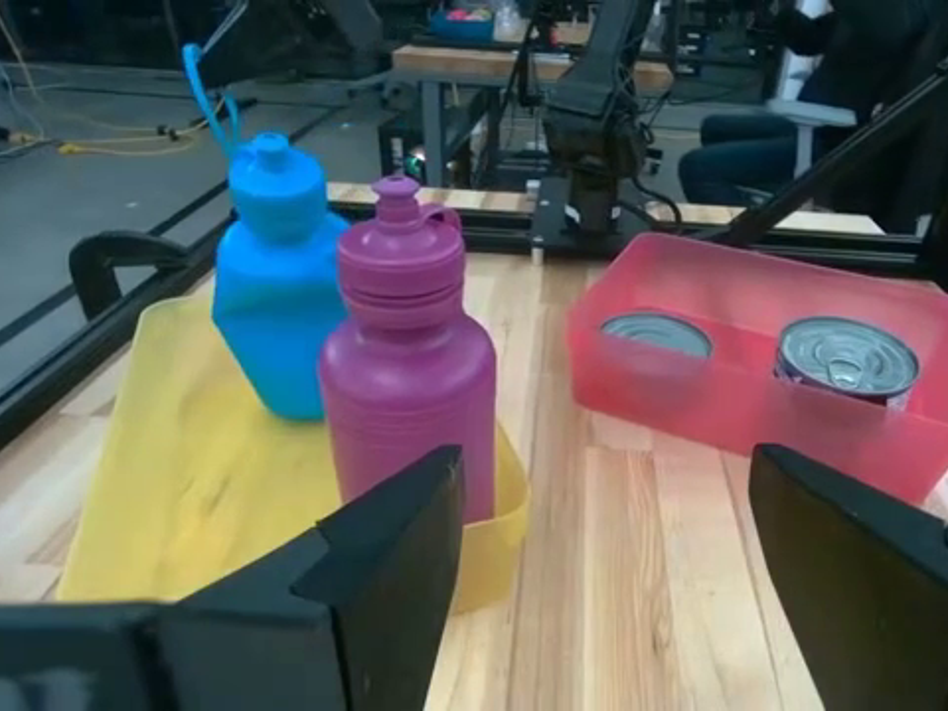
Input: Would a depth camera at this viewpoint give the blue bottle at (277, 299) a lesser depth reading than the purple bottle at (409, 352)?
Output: No.
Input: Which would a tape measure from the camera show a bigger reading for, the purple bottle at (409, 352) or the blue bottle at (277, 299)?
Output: The blue bottle.
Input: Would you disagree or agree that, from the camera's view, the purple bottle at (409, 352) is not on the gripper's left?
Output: Disagree.
